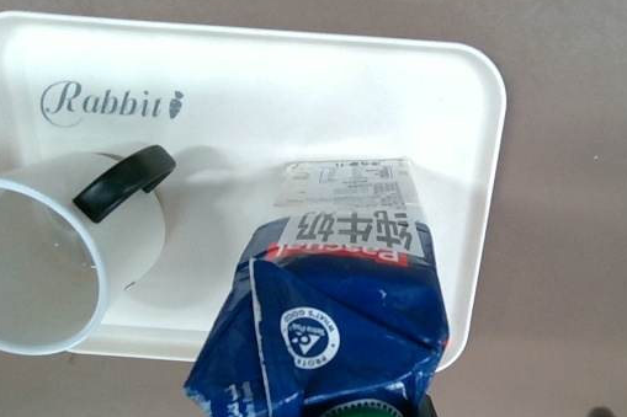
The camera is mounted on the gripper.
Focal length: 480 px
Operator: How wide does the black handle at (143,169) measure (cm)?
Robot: 1.6 centimetres
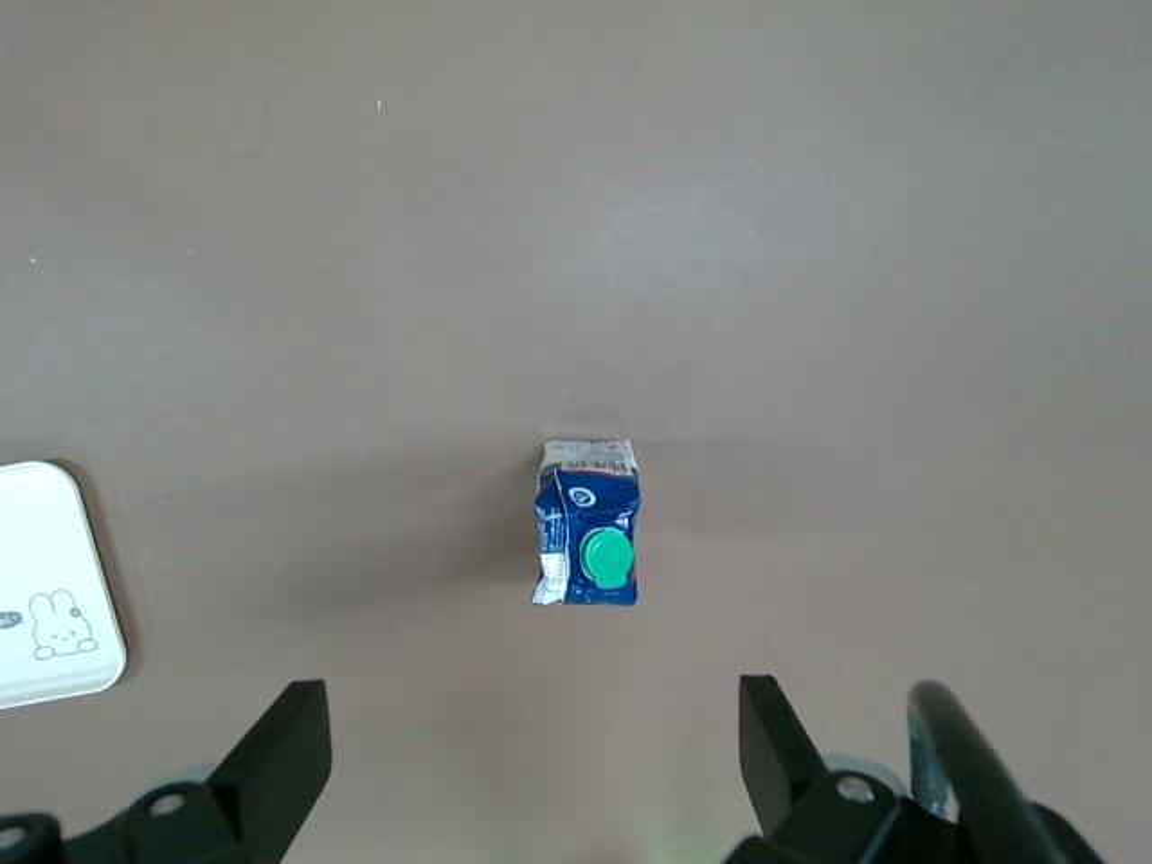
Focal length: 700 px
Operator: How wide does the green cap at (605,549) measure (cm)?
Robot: 3.2 centimetres
